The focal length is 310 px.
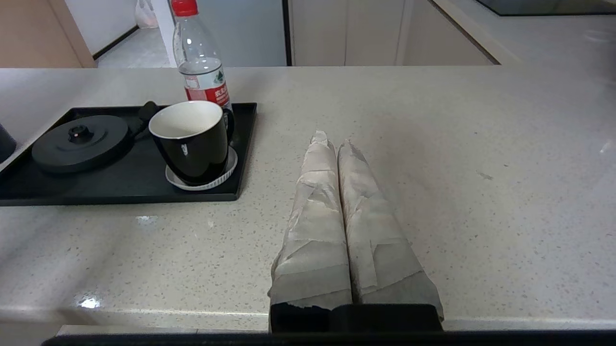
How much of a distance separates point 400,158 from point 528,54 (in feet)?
1.901

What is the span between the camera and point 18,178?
442 mm

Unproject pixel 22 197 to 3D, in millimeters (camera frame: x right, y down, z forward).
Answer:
(-380, 31, 406)

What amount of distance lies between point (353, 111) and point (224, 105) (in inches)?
8.93

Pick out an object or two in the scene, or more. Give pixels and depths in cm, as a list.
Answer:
- cup (192,144): 37.7 cm
- tray (120,184): 43.2 cm

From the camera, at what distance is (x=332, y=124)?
0.533 metres

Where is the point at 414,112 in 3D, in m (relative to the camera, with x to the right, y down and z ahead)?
(0.194, -0.114, 0.564)

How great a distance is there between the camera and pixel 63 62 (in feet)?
8.692

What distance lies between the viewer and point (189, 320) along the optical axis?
12.19 inches

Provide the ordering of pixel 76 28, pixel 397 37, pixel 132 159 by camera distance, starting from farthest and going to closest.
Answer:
pixel 76 28, pixel 397 37, pixel 132 159

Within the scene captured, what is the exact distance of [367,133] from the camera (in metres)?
0.516

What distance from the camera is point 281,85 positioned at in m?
0.633

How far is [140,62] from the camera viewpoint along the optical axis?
313.5 centimetres

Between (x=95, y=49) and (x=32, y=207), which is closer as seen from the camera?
(x=32, y=207)

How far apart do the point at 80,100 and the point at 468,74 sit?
0.815 m

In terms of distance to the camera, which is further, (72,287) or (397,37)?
(397,37)

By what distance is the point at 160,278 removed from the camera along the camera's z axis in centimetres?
33.5
